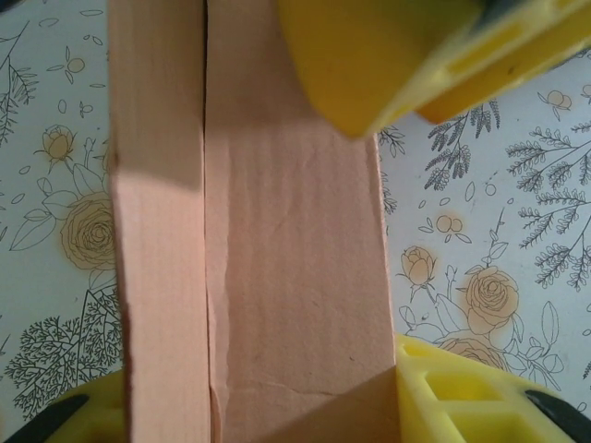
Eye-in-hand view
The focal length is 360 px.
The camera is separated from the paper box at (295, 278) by 3 in.
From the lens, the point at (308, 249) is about 3 in away.
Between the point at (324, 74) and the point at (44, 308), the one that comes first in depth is the point at (324, 74).
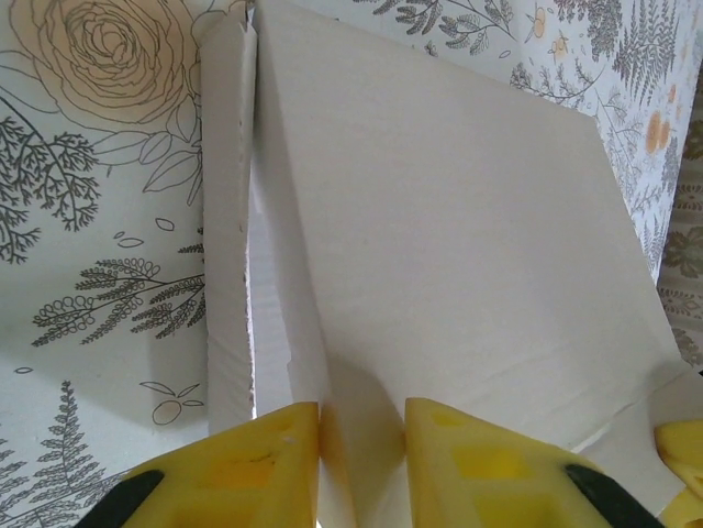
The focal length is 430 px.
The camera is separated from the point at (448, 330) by 5 in.
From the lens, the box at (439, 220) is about 5 in away.
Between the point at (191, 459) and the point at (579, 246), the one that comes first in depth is the point at (191, 459).
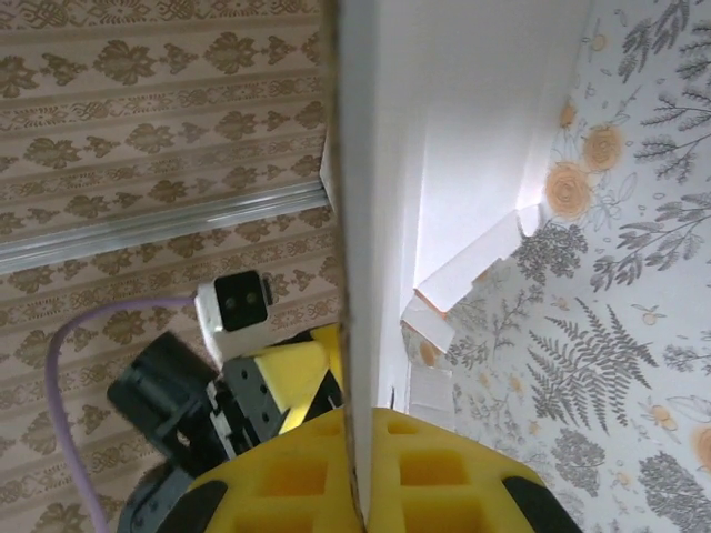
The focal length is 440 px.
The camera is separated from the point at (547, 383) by 15 in.
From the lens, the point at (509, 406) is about 18 in away.
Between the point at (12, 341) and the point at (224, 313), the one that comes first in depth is the point at (224, 313).
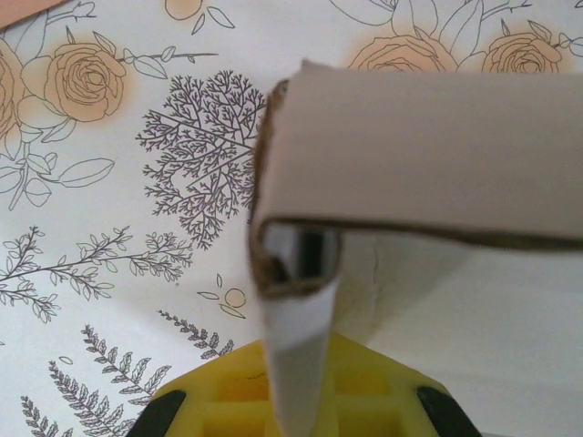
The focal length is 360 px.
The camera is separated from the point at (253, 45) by 5 in.
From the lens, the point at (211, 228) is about 5 in away.
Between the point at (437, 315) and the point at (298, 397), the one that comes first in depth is the point at (298, 397).
